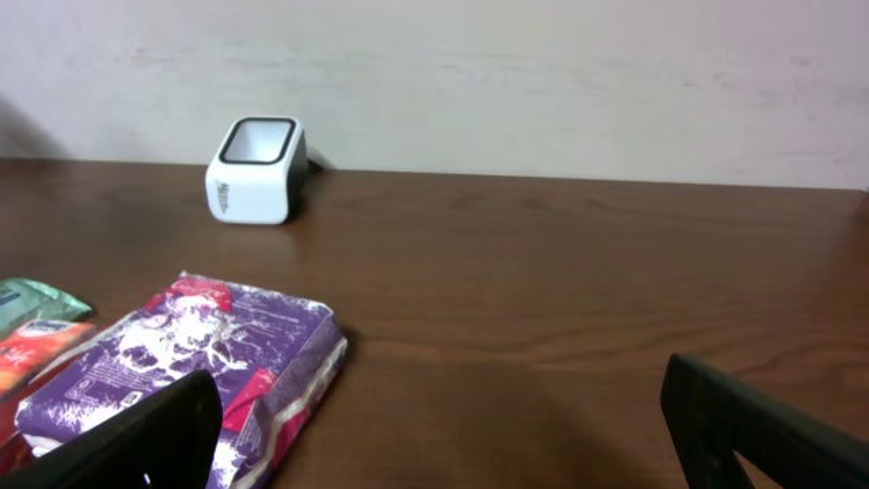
Question: Does the left side of the frame lie nearer to the white barcode scanner than the right side does?
Answer: yes

Question: If this photo were rotated 180 degrees, which side of the white barcode scanner would the teal packet at (31, 299) be on: left or right?
Answer: right

Question: If y counts upward from the bottom of the image, does max(y of the teal packet at (31, 299), y of the white barcode scanner) equal the y of the teal packet at (31, 299)?
Answer: no

Question: If the camera pans left, will the teal packet at (31, 299) drift toward the middle of the frame?
Answer: yes

